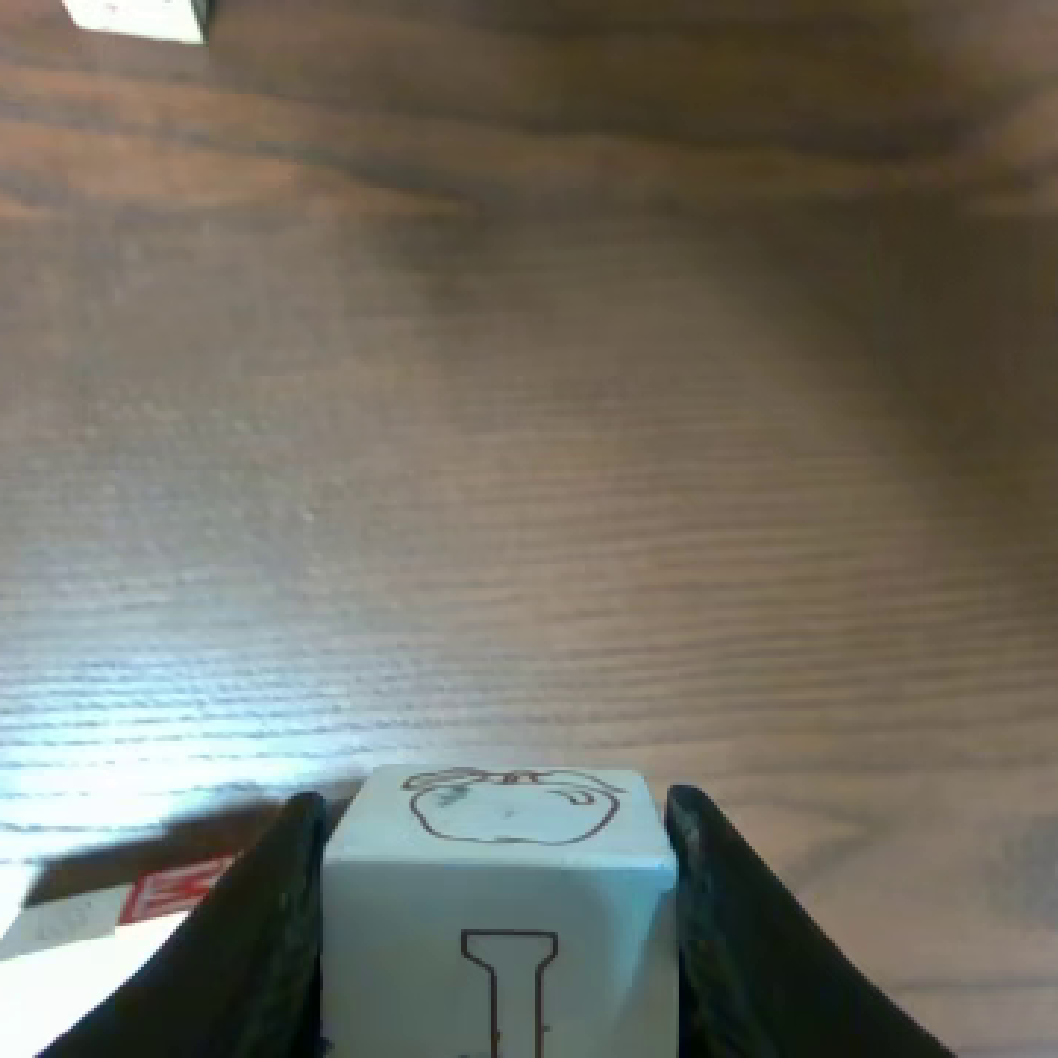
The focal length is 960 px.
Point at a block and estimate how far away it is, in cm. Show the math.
Pixel: (501, 956)
Opposite edges: (324, 912), (674, 912)
Apparent span = 674 − 324 = 350 px
Actual span ≈ 2.9 cm
Distance from the camera = focal length × actual span / apparent span = 960 × 2.9 / 350 = 8.0 cm
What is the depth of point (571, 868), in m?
0.08
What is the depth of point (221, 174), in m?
0.24
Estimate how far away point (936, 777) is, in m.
0.28
